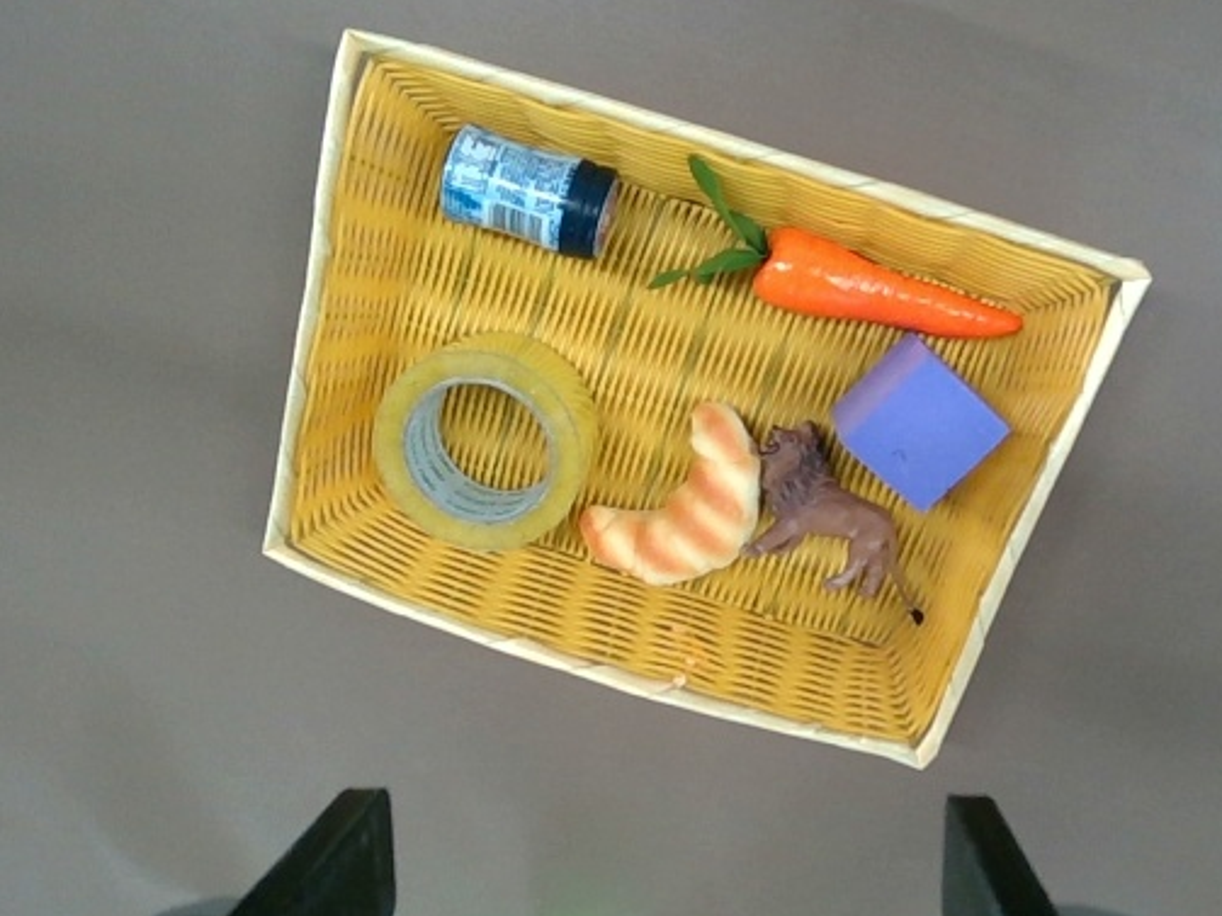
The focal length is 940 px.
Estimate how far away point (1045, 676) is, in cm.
57.8
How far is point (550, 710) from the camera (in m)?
0.603
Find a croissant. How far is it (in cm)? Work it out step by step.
Pixel: (688, 538)
Edge pixels: (621, 569), (755, 445)
Size in pixels = sqrt((755 - 621)**2 + (569 - 445)**2) = 183 px
True size ~ 10.4 cm
Depth = focal length * true size / size in pixels = 940 * 10.4 / 183 = 53.4 cm
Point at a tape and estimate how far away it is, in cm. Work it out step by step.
Pixel: (472, 513)
Edge pixels: (375, 440), (593, 440)
Size in pixels = 593 - 375 = 218 px
True size ~ 11.5 cm
Depth = focal length * true size / size in pixels = 940 * 11.5 / 218 = 49.6 cm
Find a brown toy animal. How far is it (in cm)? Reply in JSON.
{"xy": [812, 506], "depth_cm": 52.0}
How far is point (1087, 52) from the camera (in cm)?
47.4
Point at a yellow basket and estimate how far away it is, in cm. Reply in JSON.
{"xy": [759, 647], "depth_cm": 55.5}
